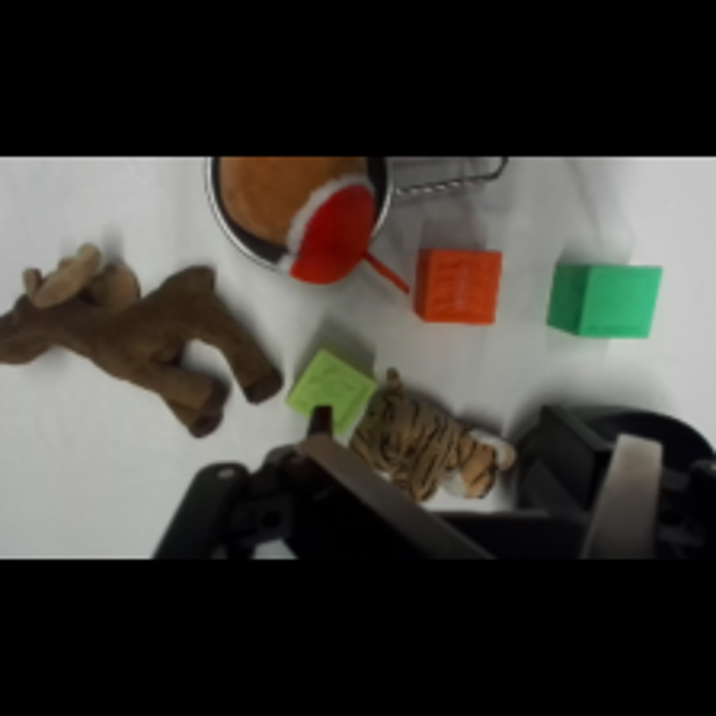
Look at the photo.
the tiger plush at column 423, row 442 z-depth: 31.6 centimeters
true distance the red block at column 458, row 286 to the tiger plush at column 423, row 442: 12.8 centimeters
the point at column 65, row 423 depth value: 36.5 centimeters
distance the point at column 420, row 244 to the lime block at column 330, row 385: 14.2 centimeters
camera depth of the point at column 417, row 346: 35.1 centimeters
the green block at column 605, row 298 ↔ the brown plush animal at column 135, row 327 distance: 35.8 centimeters
camera range to the lime block at column 330, row 385: 31.2 centimeters
